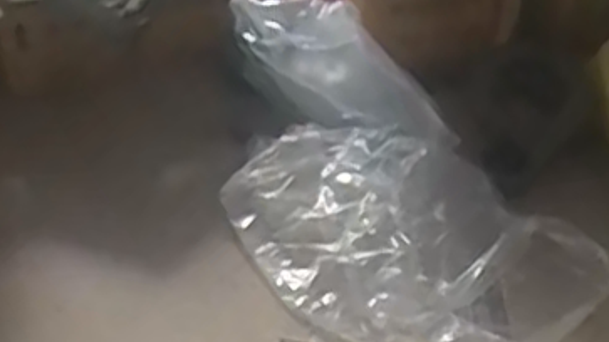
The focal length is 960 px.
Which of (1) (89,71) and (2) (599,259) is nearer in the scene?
(2) (599,259)

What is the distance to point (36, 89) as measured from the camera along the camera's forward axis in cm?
119.4

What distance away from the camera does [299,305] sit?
39.99 inches

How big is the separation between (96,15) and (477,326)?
573 mm

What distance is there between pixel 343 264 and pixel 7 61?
0.519m

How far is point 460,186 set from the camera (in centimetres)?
112.0

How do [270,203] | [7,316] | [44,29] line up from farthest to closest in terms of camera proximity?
[44,29] → [270,203] → [7,316]

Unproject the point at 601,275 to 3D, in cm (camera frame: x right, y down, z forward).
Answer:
(31.7, 11.3, 105.1)

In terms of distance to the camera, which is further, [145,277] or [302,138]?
[302,138]

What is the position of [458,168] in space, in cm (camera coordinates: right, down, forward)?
(17.7, -0.3, 112.0)

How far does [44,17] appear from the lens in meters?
1.213

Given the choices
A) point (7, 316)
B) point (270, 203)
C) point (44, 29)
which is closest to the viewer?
point (7, 316)

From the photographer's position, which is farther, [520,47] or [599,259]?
[520,47]

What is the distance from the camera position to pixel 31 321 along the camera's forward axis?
971 mm

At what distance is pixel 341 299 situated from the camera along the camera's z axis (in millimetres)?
1014

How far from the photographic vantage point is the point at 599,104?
118.6 centimetres

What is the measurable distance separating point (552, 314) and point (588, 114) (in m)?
0.277

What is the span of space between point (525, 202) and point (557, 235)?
0.325ft

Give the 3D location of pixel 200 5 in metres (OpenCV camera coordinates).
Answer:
(-0.131, -0.208, 1.211)

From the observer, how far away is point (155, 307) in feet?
3.309

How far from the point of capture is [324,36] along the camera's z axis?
110.0 centimetres

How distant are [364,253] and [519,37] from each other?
0.391 metres

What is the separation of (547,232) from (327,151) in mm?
265
